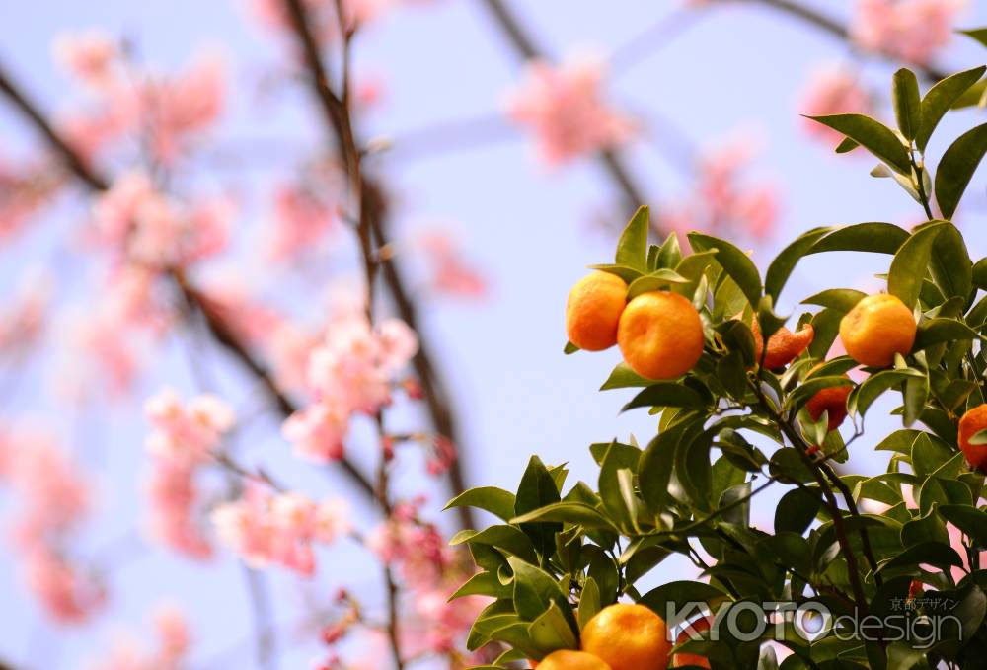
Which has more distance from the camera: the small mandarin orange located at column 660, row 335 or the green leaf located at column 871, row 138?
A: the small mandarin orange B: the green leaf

B

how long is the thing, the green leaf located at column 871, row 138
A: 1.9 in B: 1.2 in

A

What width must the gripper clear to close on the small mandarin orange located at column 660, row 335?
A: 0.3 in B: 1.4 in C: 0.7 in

B

